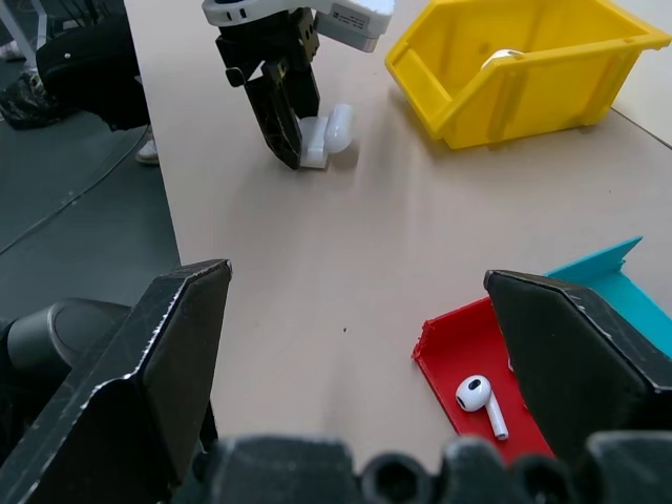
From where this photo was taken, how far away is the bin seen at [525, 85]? Depth: 28.6 centimetres.
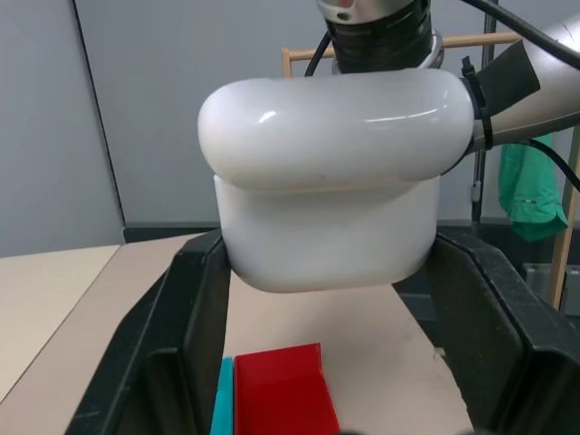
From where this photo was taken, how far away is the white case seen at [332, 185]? Depth: 7.5 centimetres.
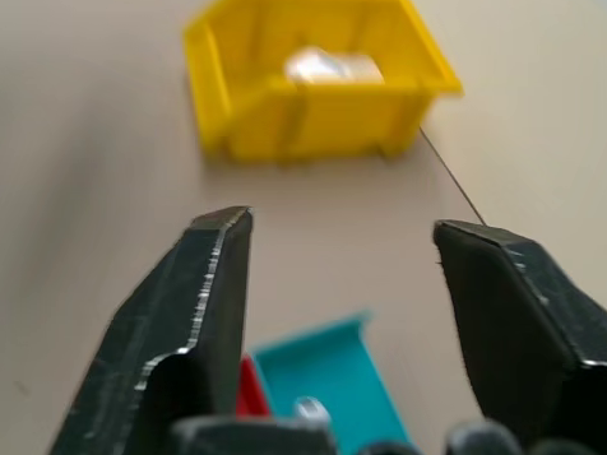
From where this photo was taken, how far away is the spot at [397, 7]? Depth: 36.9 centimetres.
